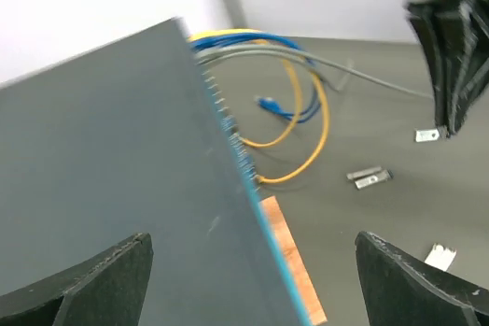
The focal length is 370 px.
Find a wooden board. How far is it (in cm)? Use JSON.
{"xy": [314, 301], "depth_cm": 51.5}
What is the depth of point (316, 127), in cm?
69.6
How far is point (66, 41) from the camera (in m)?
0.571
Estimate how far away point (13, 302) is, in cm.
8.0
